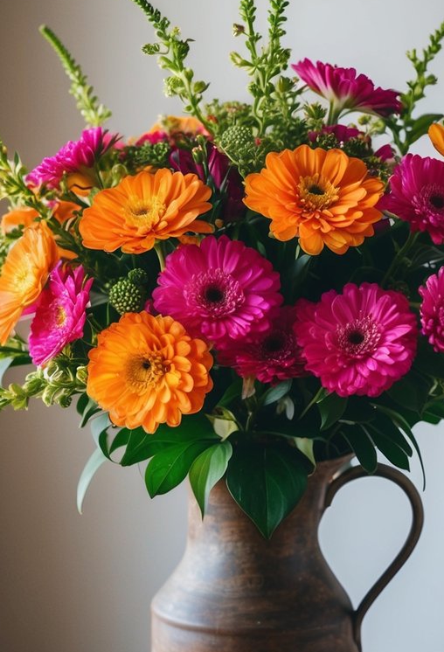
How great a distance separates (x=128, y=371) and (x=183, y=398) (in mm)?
50

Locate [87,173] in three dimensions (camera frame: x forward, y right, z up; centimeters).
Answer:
(91, -12, 13)

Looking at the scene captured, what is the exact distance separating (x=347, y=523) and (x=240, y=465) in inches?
40.3

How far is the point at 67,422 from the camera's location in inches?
76.5

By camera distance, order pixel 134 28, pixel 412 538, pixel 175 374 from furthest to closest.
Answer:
1. pixel 134 28
2. pixel 412 538
3. pixel 175 374

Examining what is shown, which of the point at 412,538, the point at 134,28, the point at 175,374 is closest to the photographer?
the point at 175,374

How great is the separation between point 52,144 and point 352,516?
2.80 feet

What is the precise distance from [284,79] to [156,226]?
187mm

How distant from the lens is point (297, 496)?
0.84m

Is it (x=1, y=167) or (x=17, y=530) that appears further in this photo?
(x=17, y=530)

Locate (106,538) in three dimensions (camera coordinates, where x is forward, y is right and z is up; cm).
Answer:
(194, -21, -39)

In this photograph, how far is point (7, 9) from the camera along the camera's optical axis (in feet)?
6.37

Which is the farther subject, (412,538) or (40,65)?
(40,65)

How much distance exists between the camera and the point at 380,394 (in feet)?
2.77

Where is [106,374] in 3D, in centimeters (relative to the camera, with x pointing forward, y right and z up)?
(79, -9, -4)

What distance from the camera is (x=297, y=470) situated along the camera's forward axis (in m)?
0.85

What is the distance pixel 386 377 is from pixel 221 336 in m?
0.13

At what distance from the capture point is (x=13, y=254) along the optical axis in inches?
34.8

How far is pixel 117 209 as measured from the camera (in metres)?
0.82

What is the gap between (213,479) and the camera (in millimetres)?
828

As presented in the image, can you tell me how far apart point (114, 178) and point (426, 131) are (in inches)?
11.2

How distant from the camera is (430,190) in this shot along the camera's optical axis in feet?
2.67

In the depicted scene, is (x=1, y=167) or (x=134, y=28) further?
(x=134, y=28)
